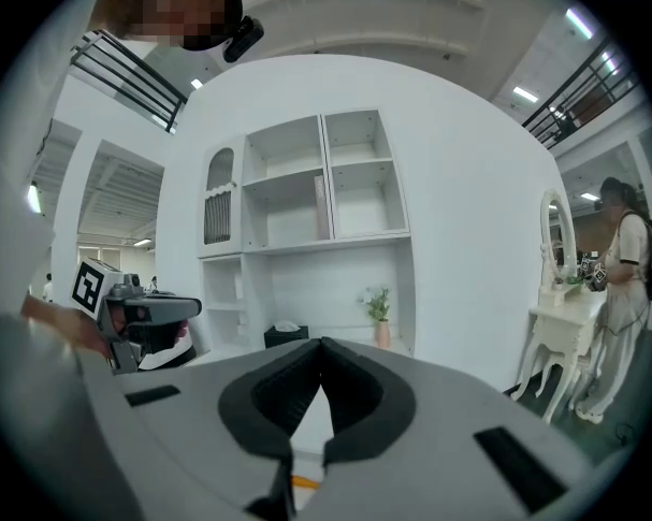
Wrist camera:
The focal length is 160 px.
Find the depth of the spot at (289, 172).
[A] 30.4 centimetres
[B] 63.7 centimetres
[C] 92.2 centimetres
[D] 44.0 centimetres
B
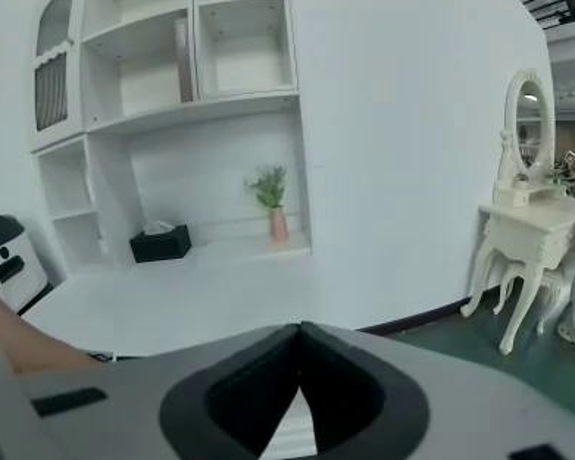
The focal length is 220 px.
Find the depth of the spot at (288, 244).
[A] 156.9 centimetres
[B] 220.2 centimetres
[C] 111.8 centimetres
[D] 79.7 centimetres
D
